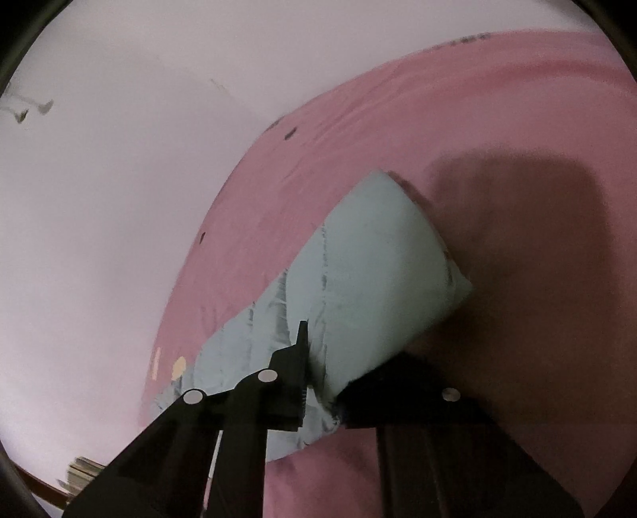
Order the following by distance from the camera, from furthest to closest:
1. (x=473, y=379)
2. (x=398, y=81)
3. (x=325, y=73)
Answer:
(x=325, y=73), (x=398, y=81), (x=473, y=379)

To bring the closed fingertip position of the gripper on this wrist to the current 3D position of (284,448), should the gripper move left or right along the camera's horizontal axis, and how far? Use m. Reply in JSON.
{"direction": "left", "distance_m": 0.027}

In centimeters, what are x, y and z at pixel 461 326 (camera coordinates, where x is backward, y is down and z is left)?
(-9.9, 2.8, -6.6)

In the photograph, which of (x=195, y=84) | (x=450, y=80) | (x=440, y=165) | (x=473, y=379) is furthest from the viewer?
(x=195, y=84)

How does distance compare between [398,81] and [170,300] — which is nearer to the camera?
[398,81]

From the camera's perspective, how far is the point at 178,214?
62.0 cm

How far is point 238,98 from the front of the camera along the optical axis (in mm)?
589

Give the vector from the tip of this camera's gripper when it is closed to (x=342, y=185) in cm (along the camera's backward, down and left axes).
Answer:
(-9.2, -11.3, -1.9)

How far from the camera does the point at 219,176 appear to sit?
2.127 ft

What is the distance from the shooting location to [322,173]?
0.263 m

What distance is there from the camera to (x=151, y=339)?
0.662 m

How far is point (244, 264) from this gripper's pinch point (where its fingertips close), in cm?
21.9

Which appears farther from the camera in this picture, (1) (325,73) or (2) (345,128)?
(1) (325,73)

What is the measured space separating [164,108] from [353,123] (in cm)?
61.7

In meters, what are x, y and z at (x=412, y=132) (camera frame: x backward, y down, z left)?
(-0.180, -0.118, -0.079)

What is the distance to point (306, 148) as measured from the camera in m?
0.338

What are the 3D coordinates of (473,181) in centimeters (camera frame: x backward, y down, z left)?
(-12.0, -5.2, -9.2)

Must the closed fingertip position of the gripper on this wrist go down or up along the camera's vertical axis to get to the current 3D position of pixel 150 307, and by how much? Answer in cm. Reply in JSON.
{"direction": "down", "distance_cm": 9.3}

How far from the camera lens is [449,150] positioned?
5.62 inches

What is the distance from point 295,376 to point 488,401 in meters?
0.082

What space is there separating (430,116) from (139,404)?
47.26 inches

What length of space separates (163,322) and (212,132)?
0.605 metres

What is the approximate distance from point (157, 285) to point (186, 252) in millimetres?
148

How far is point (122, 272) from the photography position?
567 millimetres

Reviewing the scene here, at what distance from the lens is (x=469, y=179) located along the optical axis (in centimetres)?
12.3

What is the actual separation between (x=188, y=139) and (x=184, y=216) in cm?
23.4

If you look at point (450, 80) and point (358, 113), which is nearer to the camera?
point (450, 80)
